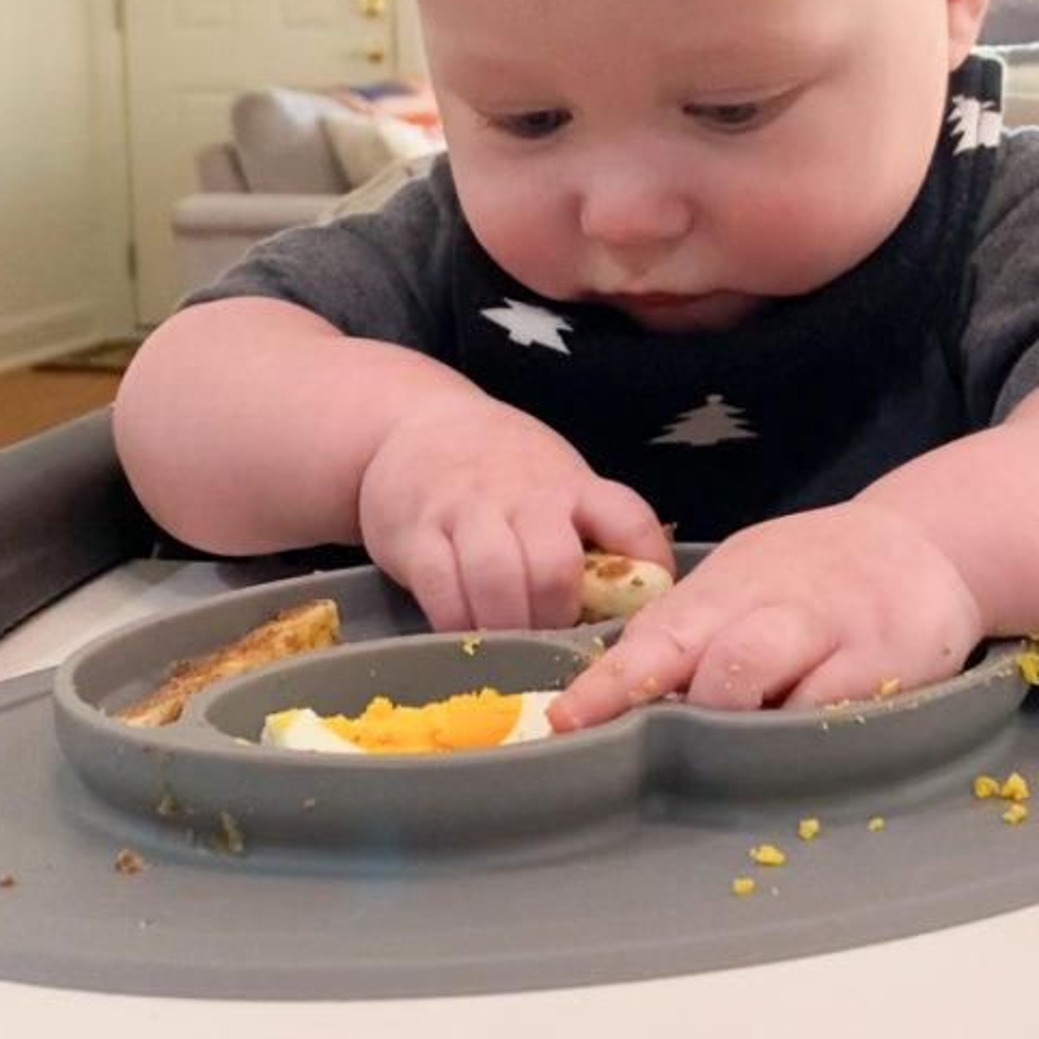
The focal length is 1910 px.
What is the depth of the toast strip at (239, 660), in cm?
53.4
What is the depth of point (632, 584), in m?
0.567
